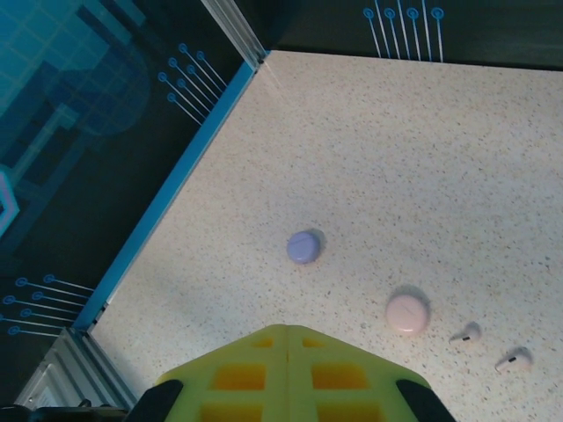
Prompt: The closed lilac round case at (303, 247) and the closed pink round case at (407, 314), which one is more close to the robot fingers?
Response: closed pink round case

